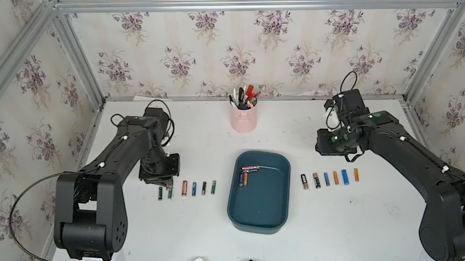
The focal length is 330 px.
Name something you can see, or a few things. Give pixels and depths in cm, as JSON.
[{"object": "pink pen holder cup", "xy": [243, 122], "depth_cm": 109.3}]
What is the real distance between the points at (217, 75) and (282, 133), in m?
0.320
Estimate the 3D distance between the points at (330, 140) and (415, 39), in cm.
55.6
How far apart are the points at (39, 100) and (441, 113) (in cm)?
126.2
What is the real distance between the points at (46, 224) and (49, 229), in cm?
1.8
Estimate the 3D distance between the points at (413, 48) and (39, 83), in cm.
118.5
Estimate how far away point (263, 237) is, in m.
0.902
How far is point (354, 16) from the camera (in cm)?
103.6
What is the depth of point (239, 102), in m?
1.093
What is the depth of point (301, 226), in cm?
91.6
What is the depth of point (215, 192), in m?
0.976
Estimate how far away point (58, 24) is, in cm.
98.6
